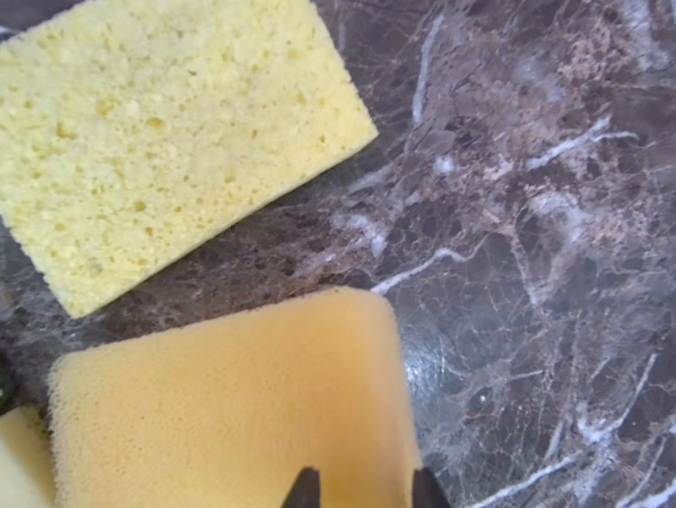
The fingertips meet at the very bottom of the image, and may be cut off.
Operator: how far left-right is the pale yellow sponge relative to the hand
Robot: Roughly 7.5 centimeters to the left for the pale yellow sponge.
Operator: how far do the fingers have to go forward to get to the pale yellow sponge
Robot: Roughly 7.2 centimeters.
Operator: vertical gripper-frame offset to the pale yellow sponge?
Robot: Roughly 7.4 centimeters up.
